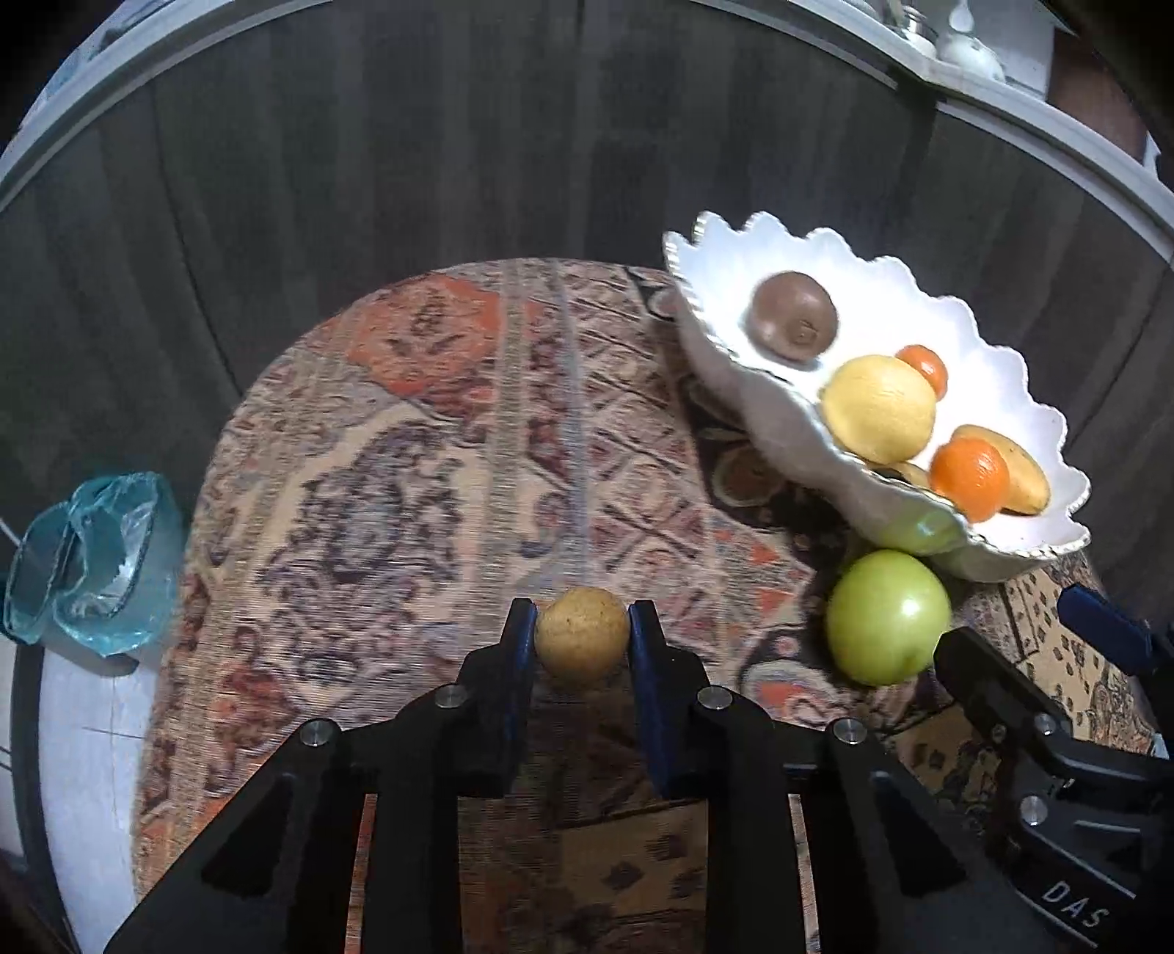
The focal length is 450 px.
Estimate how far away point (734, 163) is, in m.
0.362
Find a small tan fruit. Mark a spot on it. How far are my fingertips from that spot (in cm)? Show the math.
Where the fingertips would meet: pixel (580, 615), depth ≈ 13.1 cm
Small tan fruit: pixel (580, 637), depth ≈ 10.3 cm
Forward = object depth - fingertip depth = 10.3 - 13.1 = -2.8 cm
Right of the fingertips ≈ 0.0 cm
Down from the fingertips ≈ -0.2 cm
Total distance = sqrt(forward^2 + right^2 + down^2) = sqrt((-2.8)^2 + 0.0^2 + (-0.2)^2) = 2.8 cm
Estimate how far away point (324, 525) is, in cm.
15.6
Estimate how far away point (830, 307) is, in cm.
21.6
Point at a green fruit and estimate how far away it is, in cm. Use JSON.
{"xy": [886, 607], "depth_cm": 11.7}
